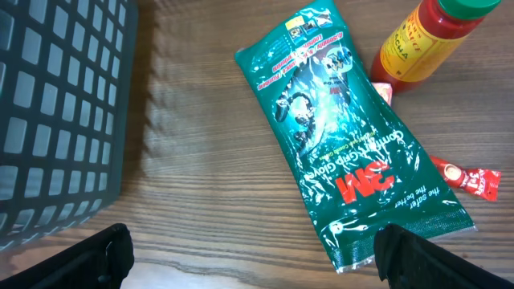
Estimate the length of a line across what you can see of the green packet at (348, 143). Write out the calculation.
Physical span ≈ 12.8 cm
Edges: (294, 177), (395, 114)
Apparent span = √((395 − 294)² + (177 − 114)²) = 119 px
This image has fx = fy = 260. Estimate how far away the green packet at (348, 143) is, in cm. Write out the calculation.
Distance from the camera = focal length × physical span ÷ apparent span = 260 × 12.8 ÷ 119 = 28.0 cm
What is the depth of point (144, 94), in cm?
37.2
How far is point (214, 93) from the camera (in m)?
0.36
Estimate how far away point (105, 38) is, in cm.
30.0
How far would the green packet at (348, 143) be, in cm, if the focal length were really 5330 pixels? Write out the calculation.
Distance from the camera = focal length × physical span ÷ apparent span = 5330 × 12.8 ÷ 119 = 573.3 cm
